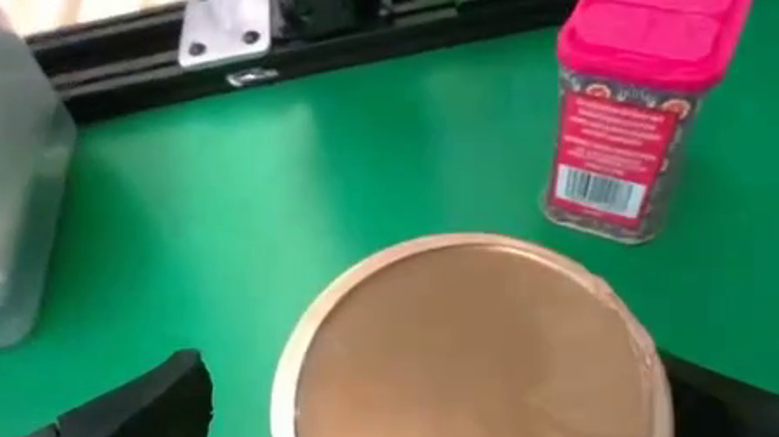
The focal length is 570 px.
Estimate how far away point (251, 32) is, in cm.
30.0
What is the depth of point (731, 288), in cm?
21.3
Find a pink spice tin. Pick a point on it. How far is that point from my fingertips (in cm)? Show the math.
Where the fingertips would meet: at (419, 379), depth ~ 11.0 cm
Pink spice tin: at (650, 32), depth ~ 16.4 cm
Forward = object depth - fingertip depth = 16.4 - 11.0 = 5.4 cm
Right of the fingertips ~ 7.3 cm
Down from the fingertips ~ -9.2 cm
Total distance = sqrt(forward**2 + right**2 + down**2) = sqrt(5.4**2 + 7.3**2 + (-9.2)**2) = 12.9 cm
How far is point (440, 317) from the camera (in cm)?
9.4
